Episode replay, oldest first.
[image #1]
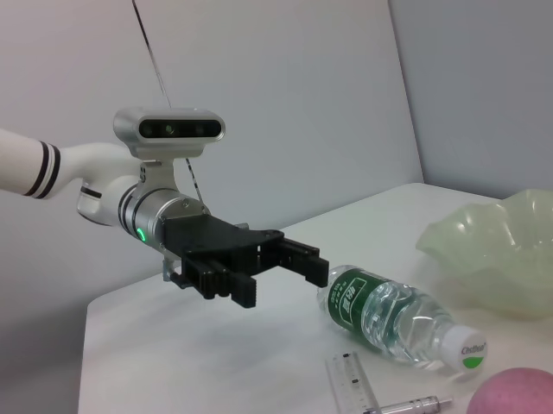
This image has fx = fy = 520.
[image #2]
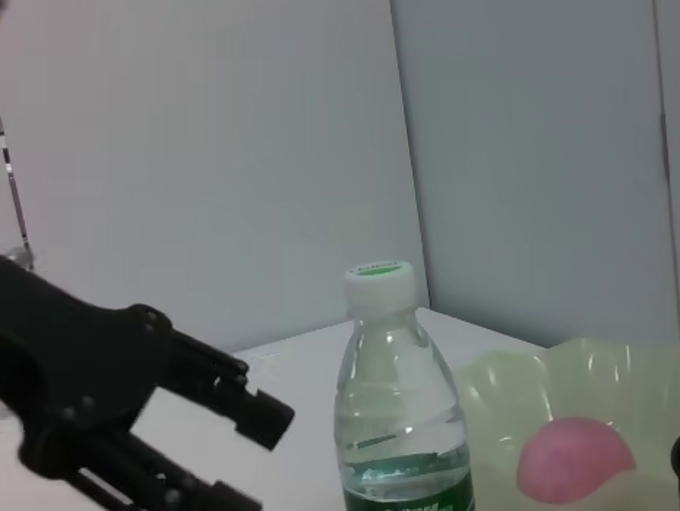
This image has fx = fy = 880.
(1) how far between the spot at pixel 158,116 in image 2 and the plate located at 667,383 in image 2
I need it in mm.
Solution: I get 529 mm.
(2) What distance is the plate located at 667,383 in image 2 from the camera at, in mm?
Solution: 575 mm, roughly.
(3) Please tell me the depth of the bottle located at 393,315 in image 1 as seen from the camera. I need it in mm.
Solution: Roughly 433 mm from the viewpoint.
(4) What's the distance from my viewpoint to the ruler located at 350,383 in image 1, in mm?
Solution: Maybe 437 mm.
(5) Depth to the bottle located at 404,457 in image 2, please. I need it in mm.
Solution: Its depth is about 382 mm.
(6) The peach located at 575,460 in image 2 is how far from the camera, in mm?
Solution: Roughly 464 mm.
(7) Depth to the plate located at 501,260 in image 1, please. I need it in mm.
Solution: 553 mm.
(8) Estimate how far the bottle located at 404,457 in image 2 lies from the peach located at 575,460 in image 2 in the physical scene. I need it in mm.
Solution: About 127 mm.
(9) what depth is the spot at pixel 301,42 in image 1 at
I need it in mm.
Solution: I'd estimate 860 mm.
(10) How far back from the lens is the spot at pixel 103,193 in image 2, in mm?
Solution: 853 mm, roughly.
